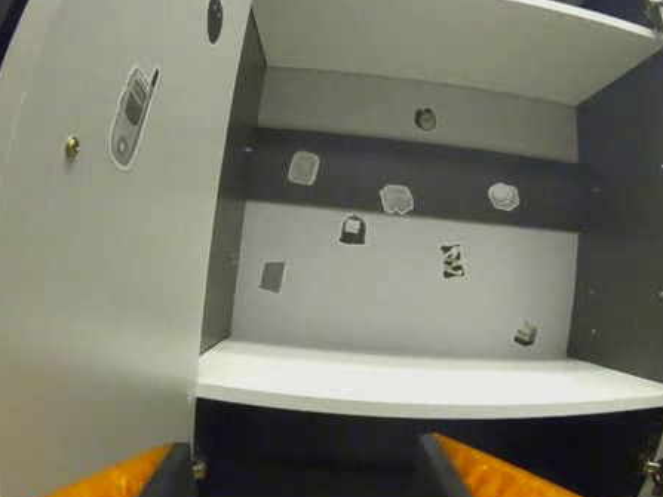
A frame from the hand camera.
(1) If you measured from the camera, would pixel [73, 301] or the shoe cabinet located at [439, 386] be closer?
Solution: pixel [73, 301]
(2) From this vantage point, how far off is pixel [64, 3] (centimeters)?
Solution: 12.8 centimeters
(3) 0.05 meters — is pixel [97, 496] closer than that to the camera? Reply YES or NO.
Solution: NO
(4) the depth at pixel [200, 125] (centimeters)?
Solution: 32.8 centimeters
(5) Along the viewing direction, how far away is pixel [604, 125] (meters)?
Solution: 0.619 meters
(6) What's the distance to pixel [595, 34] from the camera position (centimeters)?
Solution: 47.9 centimeters
